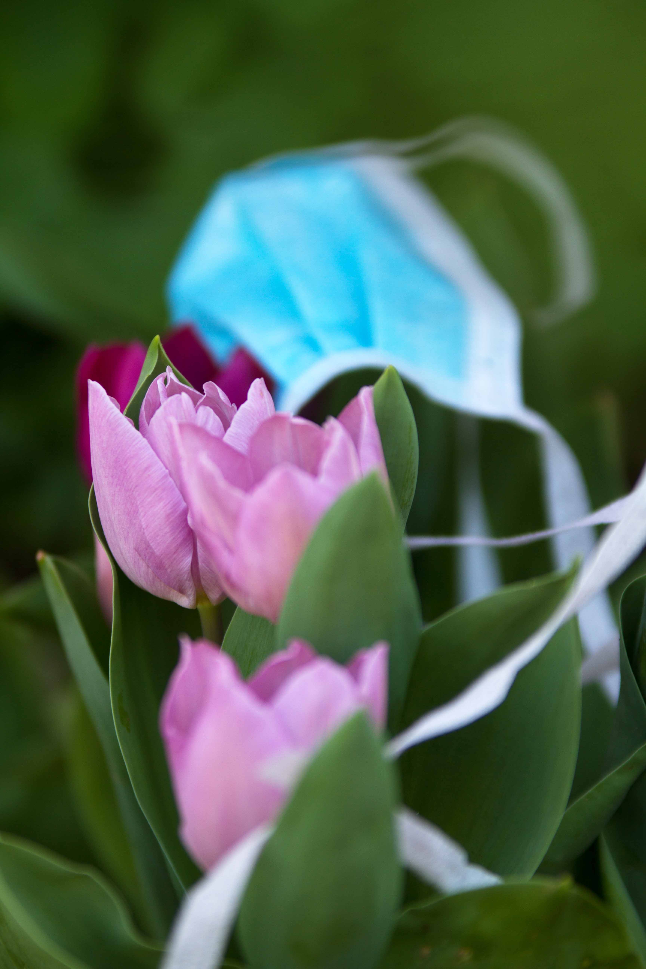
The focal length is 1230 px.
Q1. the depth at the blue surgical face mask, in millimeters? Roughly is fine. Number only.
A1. 334

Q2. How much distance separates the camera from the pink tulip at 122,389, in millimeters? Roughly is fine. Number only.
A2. 250

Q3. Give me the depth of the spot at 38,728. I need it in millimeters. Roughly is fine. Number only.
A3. 385

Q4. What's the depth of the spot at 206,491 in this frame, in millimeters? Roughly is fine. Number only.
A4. 179

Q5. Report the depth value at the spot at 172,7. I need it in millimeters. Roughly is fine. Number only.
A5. 500

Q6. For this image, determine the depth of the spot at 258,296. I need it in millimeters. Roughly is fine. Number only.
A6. 341

